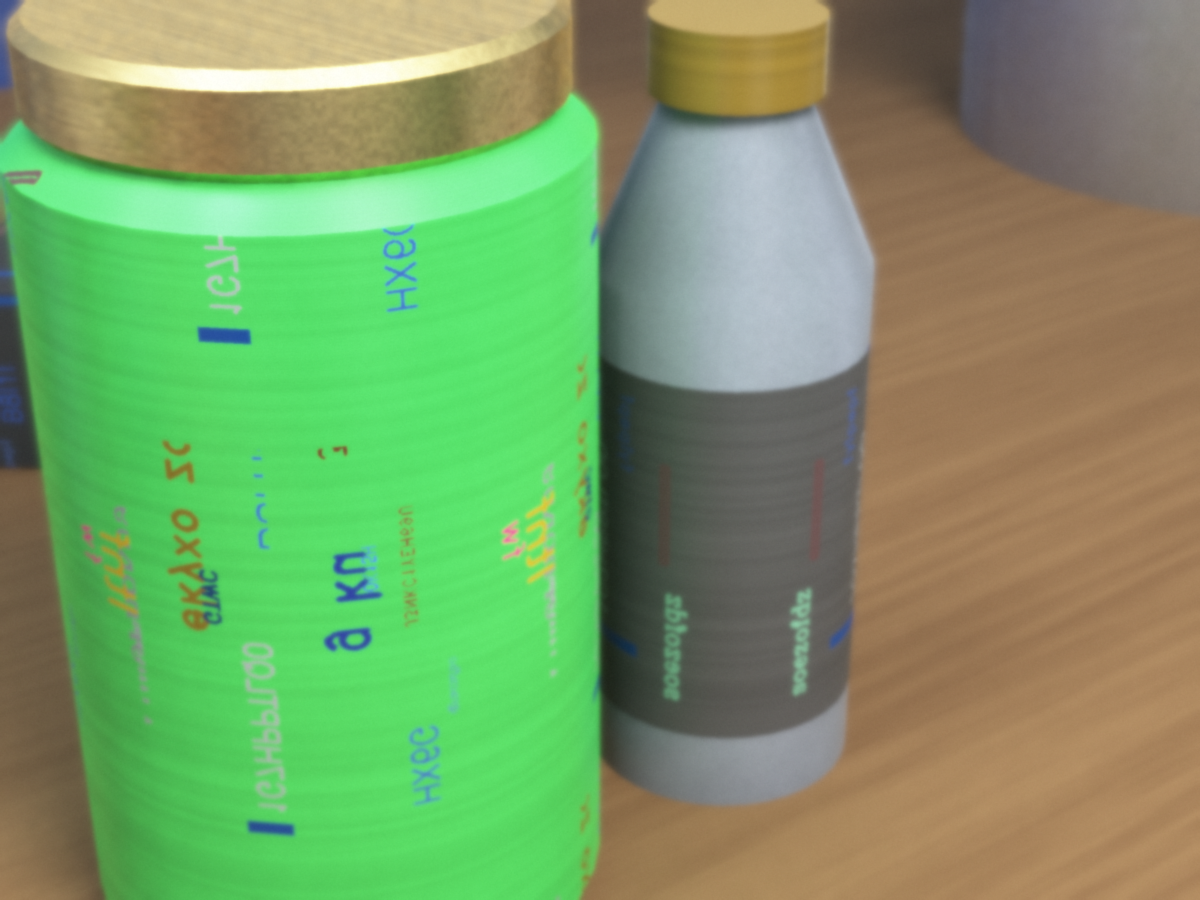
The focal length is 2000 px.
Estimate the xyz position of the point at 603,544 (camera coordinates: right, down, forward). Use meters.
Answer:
(0.001, 0.017, 0.359)

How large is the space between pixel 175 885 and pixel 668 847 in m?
0.092

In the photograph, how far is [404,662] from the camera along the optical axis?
0.940 feet

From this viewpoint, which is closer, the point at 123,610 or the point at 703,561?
the point at 123,610

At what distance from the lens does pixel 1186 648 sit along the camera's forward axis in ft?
1.363

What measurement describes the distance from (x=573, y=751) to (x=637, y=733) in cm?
4.9

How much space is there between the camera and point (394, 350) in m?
0.265

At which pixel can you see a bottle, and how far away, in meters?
(730, 414), 0.332 meters

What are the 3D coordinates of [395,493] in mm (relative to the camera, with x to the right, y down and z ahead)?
(-28, 6, 274)

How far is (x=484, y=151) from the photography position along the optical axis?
26.7 cm

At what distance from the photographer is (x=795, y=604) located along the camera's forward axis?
35.2 centimetres

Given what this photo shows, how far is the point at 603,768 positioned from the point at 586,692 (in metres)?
0.060

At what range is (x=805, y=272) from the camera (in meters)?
0.326

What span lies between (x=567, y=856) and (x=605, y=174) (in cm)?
39.4

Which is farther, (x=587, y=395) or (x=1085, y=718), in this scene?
(x=1085, y=718)

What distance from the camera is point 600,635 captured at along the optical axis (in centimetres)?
36.9

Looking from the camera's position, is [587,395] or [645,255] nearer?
[587,395]

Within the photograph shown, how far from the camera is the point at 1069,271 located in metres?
0.605
